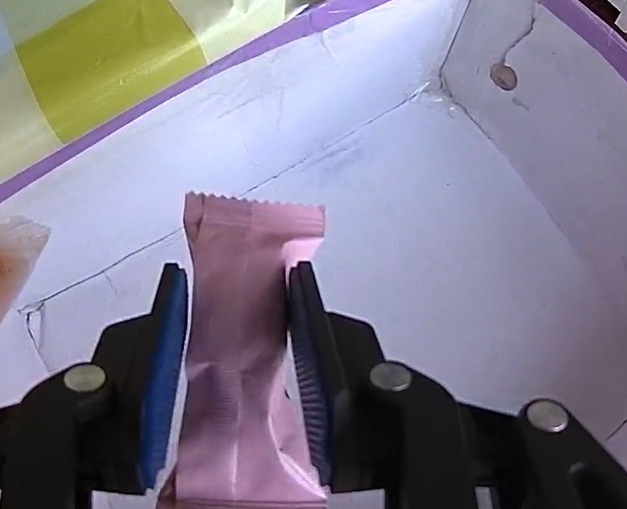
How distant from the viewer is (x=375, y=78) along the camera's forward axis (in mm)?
256

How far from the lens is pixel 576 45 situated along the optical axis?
0.674ft

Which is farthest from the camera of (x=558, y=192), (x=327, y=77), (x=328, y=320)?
(x=558, y=192)

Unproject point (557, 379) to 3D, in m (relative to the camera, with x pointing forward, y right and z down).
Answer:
(0.260, 0.134, 0.073)

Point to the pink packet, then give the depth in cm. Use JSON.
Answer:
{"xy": [242, 357], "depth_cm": 10.6}

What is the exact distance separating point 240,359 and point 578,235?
0.240 m

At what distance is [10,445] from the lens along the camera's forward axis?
0.062m

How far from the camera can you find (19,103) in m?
0.145

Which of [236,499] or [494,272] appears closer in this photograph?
[236,499]

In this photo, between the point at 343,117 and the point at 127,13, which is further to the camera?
the point at 343,117

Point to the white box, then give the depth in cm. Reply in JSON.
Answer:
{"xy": [537, 273], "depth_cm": 27.7}

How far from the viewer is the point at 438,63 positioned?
0.924ft

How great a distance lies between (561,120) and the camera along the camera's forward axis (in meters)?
0.244

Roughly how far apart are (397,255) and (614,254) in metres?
0.124

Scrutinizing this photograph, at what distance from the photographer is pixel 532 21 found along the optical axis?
216mm

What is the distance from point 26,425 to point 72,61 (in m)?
0.129

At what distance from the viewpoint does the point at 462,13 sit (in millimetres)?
242

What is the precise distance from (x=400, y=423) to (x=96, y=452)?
45 millimetres

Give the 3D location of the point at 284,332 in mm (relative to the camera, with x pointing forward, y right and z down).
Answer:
(111, -6, 17)
